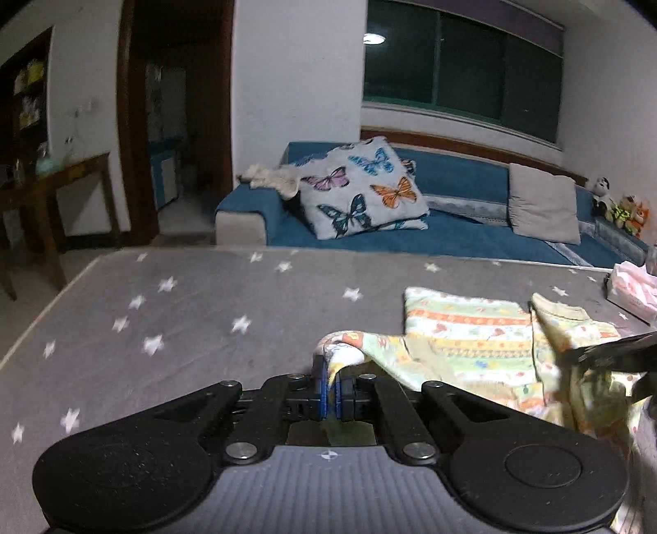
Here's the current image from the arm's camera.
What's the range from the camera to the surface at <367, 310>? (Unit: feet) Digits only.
1.1
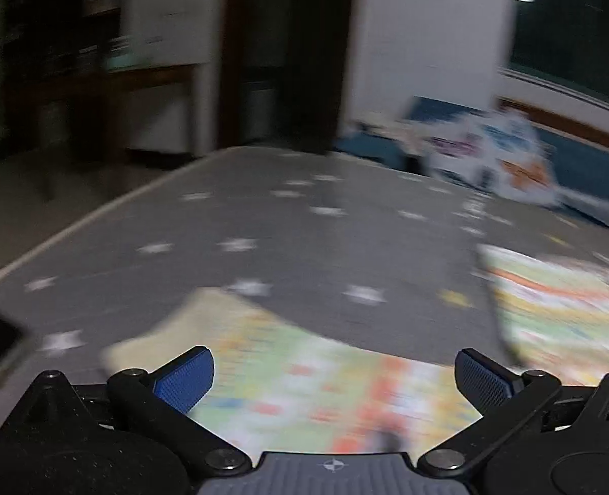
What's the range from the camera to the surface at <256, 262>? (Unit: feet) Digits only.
1.0
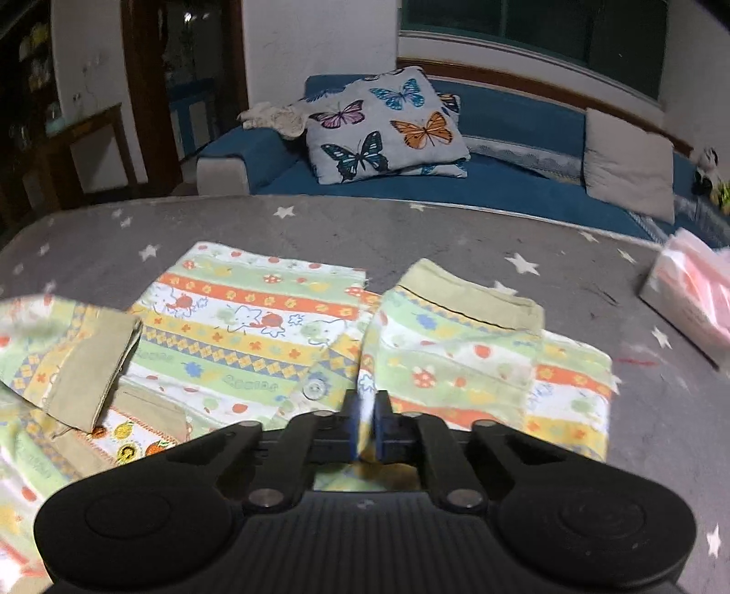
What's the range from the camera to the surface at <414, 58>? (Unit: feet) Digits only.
5.1
